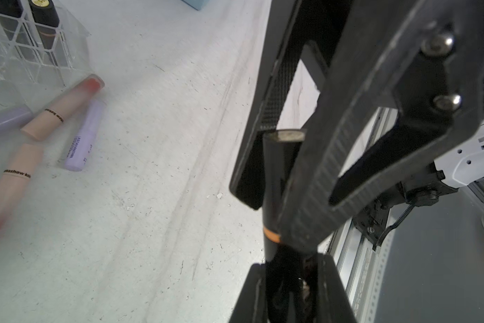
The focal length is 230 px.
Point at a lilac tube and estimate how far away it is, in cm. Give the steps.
Pixel: (82, 142)
Opposite edges: (71, 170), (99, 101)
Size in the image = √((99 - 71)² + (170 - 101)²) = 74 px
Real size ≈ 8.3 cm
Distance = focal length × real size / size in the image = 230 × 8.3 / 74 = 25.8 cm
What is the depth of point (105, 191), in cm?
25.9
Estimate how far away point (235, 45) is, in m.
0.442
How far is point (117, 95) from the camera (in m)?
0.302
